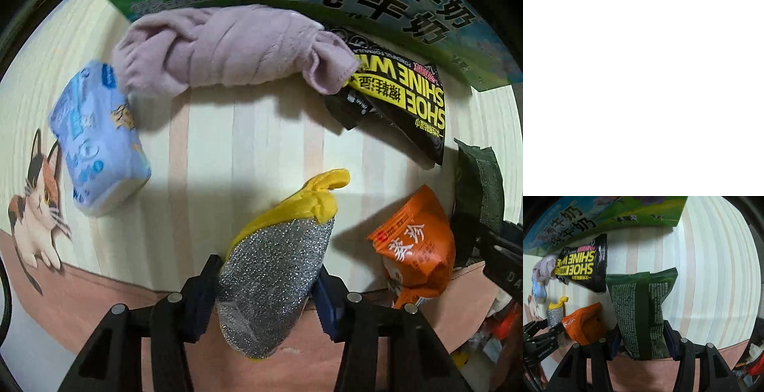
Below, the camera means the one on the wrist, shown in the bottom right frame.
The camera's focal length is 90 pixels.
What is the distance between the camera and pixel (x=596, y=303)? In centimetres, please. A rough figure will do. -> It's about 12 centimetres away.
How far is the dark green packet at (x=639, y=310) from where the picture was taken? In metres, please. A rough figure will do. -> Looks like 0.08 metres.
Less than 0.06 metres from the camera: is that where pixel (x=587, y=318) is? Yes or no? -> No.
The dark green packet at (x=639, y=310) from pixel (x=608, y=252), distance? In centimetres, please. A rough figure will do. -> 9 centimetres
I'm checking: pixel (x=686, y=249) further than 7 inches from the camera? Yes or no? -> No.
